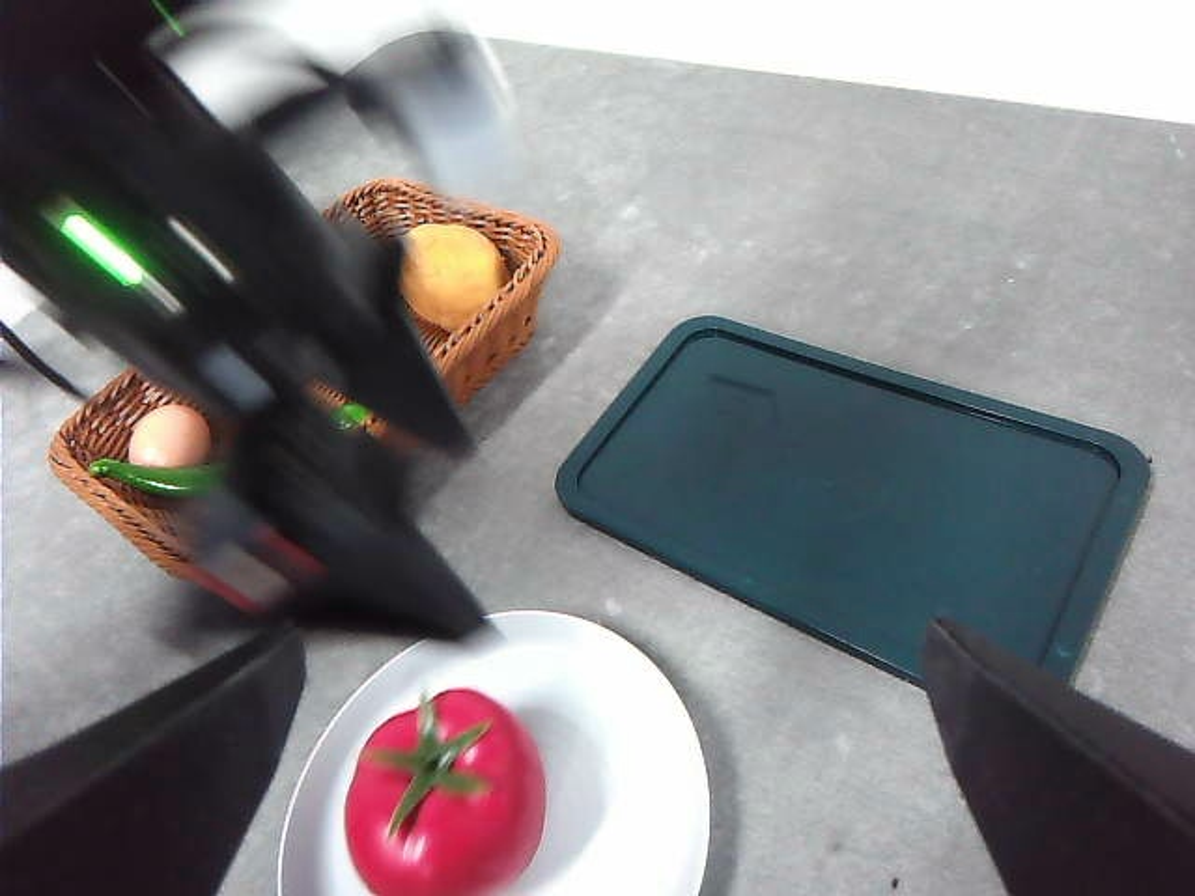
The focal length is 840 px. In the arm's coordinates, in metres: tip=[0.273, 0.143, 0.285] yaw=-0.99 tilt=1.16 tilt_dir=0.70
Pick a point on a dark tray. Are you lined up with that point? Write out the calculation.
Dark tray: pixel (859, 495)
Spot straight below the gripper: below the picture
Offset right in the picture ≈ 0.069 m
Offset up in the picture ≈ 0.214 m
Picture right, in the arm's axes = (cos(yaw), sin(yaw)) = (cos(-0.99), sin(-0.99)) = (0.549, -0.836)
Picture up, in the arm's axes = (-sin(yaw), cos(yaw)) = (0.836, 0.549)
Move = offset right * picture right + offset up * picture up = 0.069 * (0.549, -0.836) + 0.214 * (0.836, 0.549) = (0.217, 0.060) m
Target = tip + move = (0.273, 0.143) + (0.217, 0.060) = (0.490, 0.203) m
Distance to move = sqrt(0.217^2 + 0.060^2) = 0.225 m
Lined up (within 0.02 m)? 0.225 >= 0.02, so no
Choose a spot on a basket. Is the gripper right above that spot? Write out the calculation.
Basket: pixel (514, 308)
Spot straight below the gripper: below the picture
Offset right in the picture ≈ -0.103 m
Offset up in the picture ≈ 0.334 m
Picture right, in the arm's axes = (cos(yaw), sin(yaw)) = (cos(-0.99), sin(-0.99)) = (0.549, -0.836)
Picture up, in the arm's axes = (-sin(yaw), cos(yaw)) = (0.836, 0.549)
Move = offset right * picture right + offset up * picture up = -0.103 * (0.549, -0.836) + 0.334 * (0.836, 0.549) = (0.223, 0.269) m
Target = tip + move = (0.273, 0.143) + (0.223, 0.269) = (0.496, 0.412) m
Distance to move = sqrt(0.223^2 + 0.269^2) = 0.349 m
Lined up (within 0.02 m)? 0.349 >= 0.02, so no
